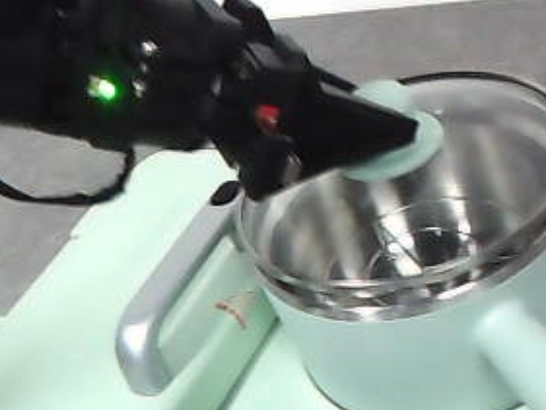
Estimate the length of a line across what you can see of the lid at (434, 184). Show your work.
True size ≈ 15.6 cm
Edges: (305, 310), (537, 86)
Size in pixels = √((537 − 305)² + (310 − 86)²) = 322 px
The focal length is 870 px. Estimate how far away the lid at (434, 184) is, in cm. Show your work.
Distance = focal length × true size ÷ size in pixels = 870 × 15.6 ÷ 322 = 42.1 cm
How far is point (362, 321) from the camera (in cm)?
37.4
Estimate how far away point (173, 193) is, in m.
0.585
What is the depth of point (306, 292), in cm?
38.7
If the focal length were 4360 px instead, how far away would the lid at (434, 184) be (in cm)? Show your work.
Distance = focal length × true size ÷ size in pixels = 4360 × 15.6 ÷ 322 = 211.2 cm
